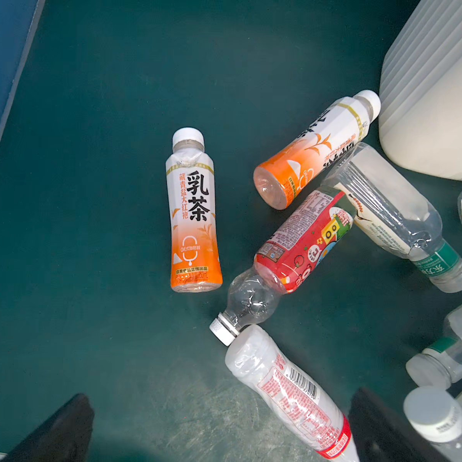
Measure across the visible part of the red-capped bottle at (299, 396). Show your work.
True size ≈ 5.2 cm
Edge pixels: (278, 418), (315, 382)
Size in the image = √((315 - 278)² + (418 - 382)²) = 52 px
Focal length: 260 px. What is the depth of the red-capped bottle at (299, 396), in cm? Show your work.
Depth = focal length · true size / size in the image = 260 · 5.2 / 52 = 26.0 cm
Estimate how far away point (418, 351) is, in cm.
33.5
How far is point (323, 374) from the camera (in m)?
0.323
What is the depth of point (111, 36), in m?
0.378
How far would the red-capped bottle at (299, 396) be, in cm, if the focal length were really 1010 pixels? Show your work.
Depth = focal length · true size / size in the image = 1010 · 5.2 / 52 = 101.0 cm
